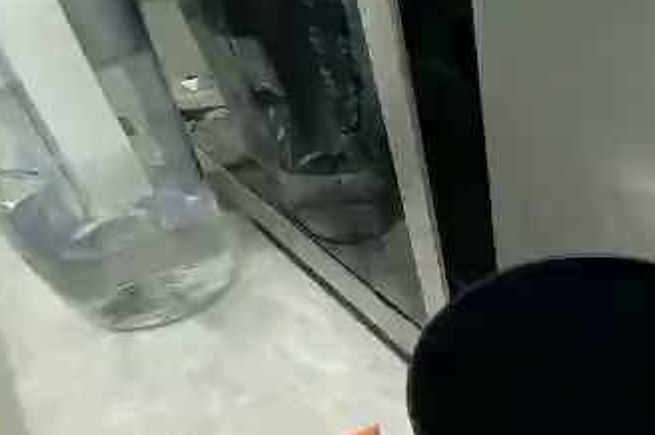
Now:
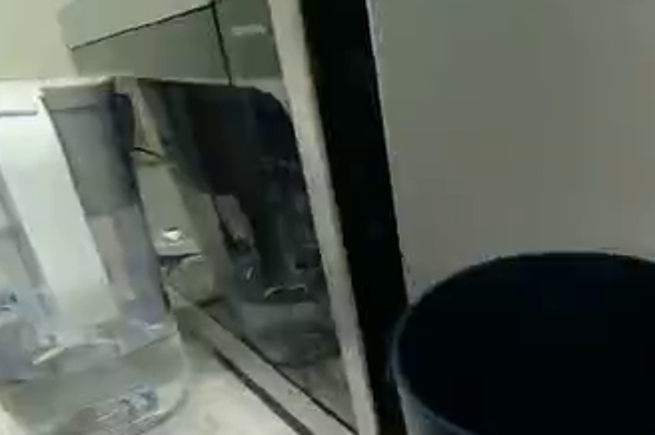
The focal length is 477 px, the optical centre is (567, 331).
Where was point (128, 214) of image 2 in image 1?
[141, 62]
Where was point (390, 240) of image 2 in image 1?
[476, 109]
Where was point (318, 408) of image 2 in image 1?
[382, 300]
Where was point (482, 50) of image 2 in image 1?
out of view
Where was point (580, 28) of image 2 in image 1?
out of view
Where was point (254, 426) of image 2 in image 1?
[310, 308]
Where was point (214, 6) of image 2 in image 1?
out of view
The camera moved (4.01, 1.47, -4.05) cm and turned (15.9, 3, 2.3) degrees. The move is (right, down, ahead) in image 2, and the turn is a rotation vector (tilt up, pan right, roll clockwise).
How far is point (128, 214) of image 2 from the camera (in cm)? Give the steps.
Same point in image 1: (141, 62)
Lens distortion: too large to triangulate
Depth ≈ 34.2 cm
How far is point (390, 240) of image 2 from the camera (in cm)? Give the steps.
Same point in image 1: (476, 109)
Lens distortion: small
With the camera's turn undone = (476, 109) rotated by (-15.9, -3, -2.3) degrees = (453, 257)
Parallax in x = 453 - 390 = 63 px
Pixels from centre = 453 - 567 = -114 px
Depth = (focal length * move right - pixels from centre * move ahead) / parallax = (477 * 4.01 - (-114) * (-4.05)) / 63 = (1912.77 - 461.7) / 63 = 1451.07 / 63 = 23.0 cm
